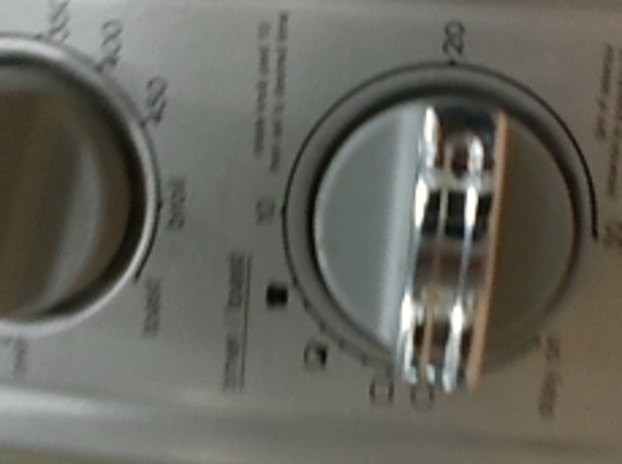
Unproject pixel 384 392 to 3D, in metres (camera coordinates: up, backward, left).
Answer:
(-0.023, -0.120, -0.011)

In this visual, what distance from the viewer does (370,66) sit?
0.11 m

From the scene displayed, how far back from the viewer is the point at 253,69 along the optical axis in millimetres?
113

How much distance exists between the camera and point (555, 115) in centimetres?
11.2

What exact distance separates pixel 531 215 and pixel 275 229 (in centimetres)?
3.5

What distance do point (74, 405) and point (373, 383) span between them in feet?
0.14

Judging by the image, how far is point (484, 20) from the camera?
0.11 meters

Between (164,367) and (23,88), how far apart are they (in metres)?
0.04

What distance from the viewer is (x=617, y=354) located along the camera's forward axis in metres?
0.12

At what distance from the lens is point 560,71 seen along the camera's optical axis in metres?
0.11

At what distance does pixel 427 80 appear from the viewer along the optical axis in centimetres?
11.2

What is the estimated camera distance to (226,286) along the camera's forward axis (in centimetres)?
11.9

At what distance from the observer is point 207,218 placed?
117 mm

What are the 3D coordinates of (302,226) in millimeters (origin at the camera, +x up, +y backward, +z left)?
(1, -116, 1)

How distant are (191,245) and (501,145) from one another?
45 millimetres

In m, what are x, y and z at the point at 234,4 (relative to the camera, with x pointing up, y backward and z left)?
(0.031, -0.112, 0.010)

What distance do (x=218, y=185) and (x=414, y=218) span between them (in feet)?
0.09
